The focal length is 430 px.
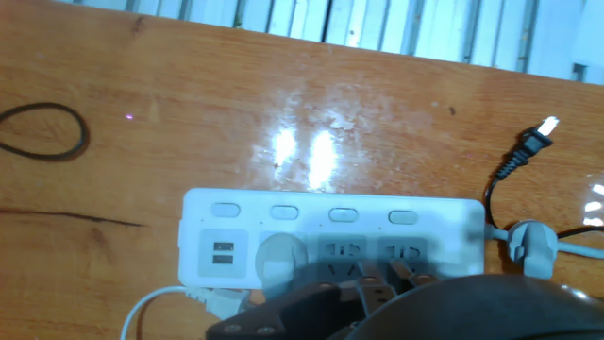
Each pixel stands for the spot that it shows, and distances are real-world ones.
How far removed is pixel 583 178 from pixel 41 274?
0.445m

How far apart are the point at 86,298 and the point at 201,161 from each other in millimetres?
138

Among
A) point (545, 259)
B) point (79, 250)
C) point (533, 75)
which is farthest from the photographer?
point (533, 75)

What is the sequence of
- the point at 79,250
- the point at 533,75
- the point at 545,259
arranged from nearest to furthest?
the point at 545,259 < the point at 79,250 < the point at 533,75

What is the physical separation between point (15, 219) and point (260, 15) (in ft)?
0.836

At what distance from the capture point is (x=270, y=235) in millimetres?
310

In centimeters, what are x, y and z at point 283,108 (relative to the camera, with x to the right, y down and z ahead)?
(-2.0, -5.2, 35.1)

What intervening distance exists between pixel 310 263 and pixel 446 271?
0.102 metres

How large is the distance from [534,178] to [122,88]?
346 mm

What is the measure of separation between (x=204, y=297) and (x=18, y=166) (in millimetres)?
180

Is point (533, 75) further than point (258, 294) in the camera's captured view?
Yes

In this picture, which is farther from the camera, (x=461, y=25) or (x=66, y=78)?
(x=461, y=25)

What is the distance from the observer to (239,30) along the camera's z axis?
1.161ft

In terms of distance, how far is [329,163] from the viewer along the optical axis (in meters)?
0.349

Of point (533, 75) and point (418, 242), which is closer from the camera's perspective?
point (418, 242)

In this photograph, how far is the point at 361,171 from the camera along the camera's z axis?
35.0 cm

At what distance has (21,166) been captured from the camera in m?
0.337

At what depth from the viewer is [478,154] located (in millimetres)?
356

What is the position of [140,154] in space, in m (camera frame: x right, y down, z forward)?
(-0.134, -0.014, 0.342)

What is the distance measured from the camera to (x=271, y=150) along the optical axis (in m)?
0.348

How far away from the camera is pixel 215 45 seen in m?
0.352

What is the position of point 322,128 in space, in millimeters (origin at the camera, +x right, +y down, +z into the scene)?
(12, -35, 351)

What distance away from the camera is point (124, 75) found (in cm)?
34.6
